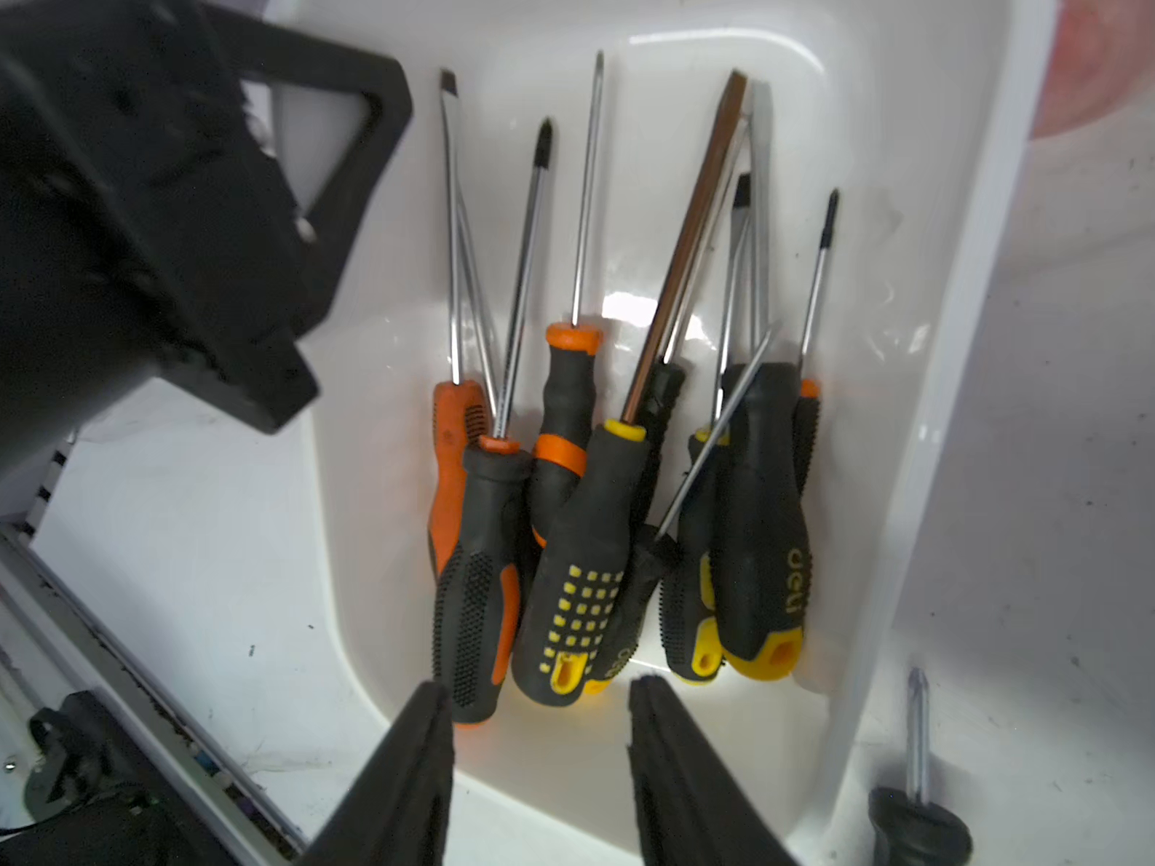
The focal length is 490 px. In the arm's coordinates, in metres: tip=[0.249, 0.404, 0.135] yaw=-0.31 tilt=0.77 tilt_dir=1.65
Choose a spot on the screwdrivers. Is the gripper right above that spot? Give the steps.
Screwdrivers: pixel (571, 567)
Spot straight below the gripper: (625, 641)
Error right in the image ≈ -0.012 m
Error up in the image ≈ 0.024 m
Image right, in the arm's axes = (cos(yaw), sin(yaw)) = (cos(-0.31), sin(-0.31)) = (0.952, -0.305)
Image up, in the arm's axes = (-sin(yaw), cos(yaw)) = (0.305, 0.952)
Move = error right × image right + error up × image up = -0.012 × (0.952, -0.305) + 0.024 × (0.305, 0.952) = (-0.004, 0.027) m
Target = tip + move = (0.249, 0.404) + (-0.004, 0.027) = (0.245, 0.431) m
Distance to move = √((-0.004)² + 0.027²) = 0.027 m
Lined up (within 0.02 m)? 0.027 ≥ 0.02, so no
